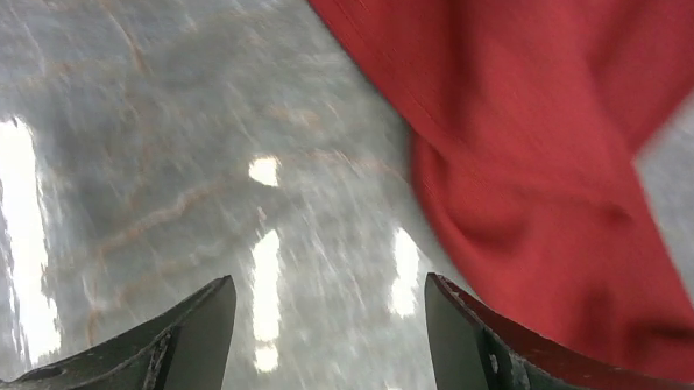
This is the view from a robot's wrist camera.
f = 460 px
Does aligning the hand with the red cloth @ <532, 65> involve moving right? Yes
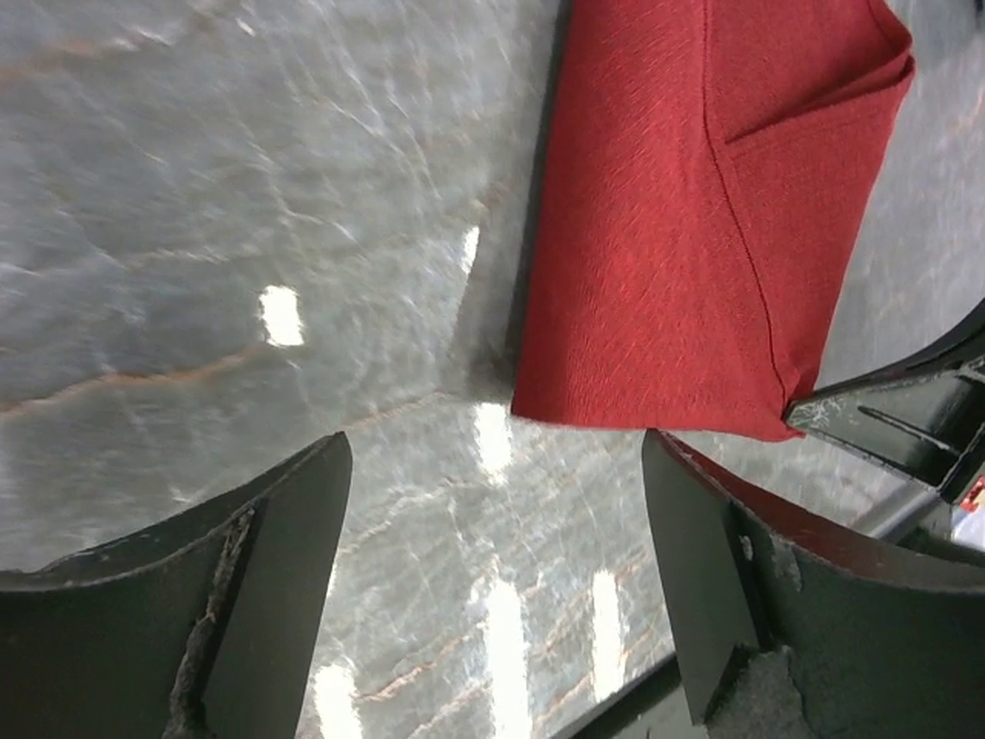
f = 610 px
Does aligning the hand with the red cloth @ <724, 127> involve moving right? Yes
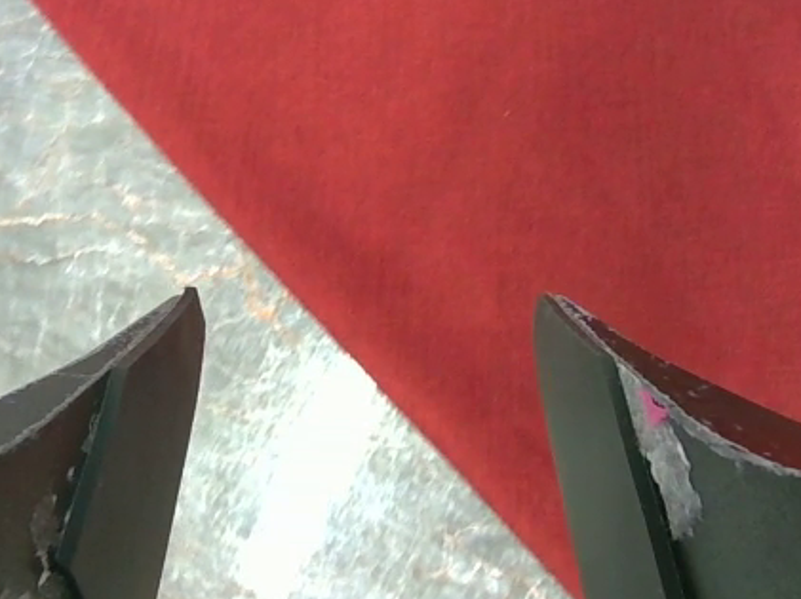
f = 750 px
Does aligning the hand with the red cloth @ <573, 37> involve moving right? Yes
